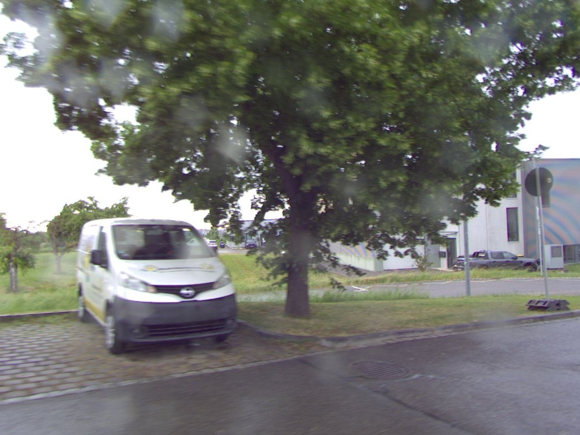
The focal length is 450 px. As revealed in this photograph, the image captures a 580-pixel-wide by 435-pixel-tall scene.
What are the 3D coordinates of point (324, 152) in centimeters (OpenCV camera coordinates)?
(38, -73, 532)

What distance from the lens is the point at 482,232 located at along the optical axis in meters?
38.3

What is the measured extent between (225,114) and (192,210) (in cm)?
154

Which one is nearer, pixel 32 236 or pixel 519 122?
pixel 519 122

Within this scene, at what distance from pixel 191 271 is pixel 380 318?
12.1ft

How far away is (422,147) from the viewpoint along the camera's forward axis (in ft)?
23.3

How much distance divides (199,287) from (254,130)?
7.00 ft

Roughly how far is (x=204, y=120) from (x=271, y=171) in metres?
3.15

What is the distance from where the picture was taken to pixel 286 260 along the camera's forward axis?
8.21 m

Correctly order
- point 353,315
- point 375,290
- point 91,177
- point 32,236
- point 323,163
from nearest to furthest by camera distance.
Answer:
1. point 323,163
2. point 91,177
3. point 353,315
4. point 375,290
5. point 32,236

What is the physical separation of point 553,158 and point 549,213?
4.32m

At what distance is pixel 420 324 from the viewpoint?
291 inches

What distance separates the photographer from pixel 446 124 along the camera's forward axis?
21.4ft

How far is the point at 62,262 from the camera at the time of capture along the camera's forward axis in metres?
43.2

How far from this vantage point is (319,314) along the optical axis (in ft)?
26.7

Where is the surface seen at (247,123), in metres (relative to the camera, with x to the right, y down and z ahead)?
(-0.54, -1.15, 5.70)

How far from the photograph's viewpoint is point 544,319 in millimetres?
8730

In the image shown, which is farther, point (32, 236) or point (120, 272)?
point (32, 236)

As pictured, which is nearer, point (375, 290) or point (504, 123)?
point (504, 123)

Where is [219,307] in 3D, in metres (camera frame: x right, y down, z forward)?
(-0.92, 1.12, 5.70)

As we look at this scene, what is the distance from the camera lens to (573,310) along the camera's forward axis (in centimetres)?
972

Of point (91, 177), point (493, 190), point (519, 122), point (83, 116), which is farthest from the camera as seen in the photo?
point (493, 190)

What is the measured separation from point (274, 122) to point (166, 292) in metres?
2.58
